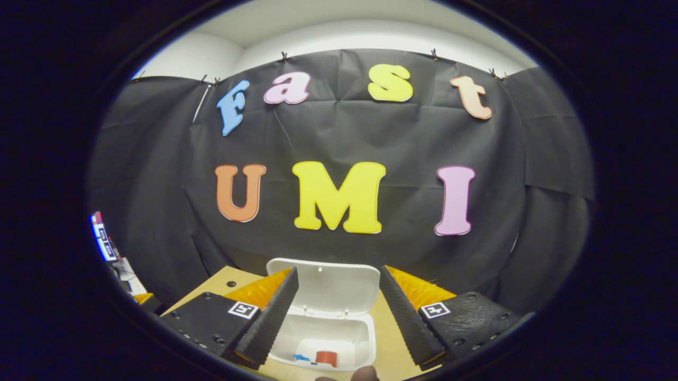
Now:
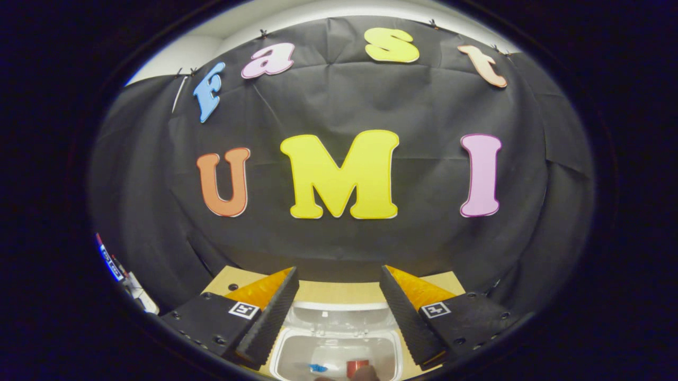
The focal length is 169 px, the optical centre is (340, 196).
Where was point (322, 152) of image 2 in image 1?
[325, 177]
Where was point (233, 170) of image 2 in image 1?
[249, 182]
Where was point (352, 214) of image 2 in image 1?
[344, 228]
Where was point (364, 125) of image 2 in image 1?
[360, 157]
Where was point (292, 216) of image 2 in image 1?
[295, 226]
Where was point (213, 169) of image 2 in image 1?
[230, 179]
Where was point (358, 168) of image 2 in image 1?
[352, 191]
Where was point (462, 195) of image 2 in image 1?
[436, 217]
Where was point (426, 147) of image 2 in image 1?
[407, 177]
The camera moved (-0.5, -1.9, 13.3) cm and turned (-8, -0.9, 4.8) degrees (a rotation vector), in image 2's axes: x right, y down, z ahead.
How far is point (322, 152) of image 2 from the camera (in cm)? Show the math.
Same point in image 1: (325, 177)
Lens distortion: too large to triangulate
Depth ≈ 48.2 cm
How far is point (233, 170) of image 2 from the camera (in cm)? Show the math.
Same point in image 1: (249, 182)
Lens distortion: too large to triangulate
Depth ≈ 53.3 cm
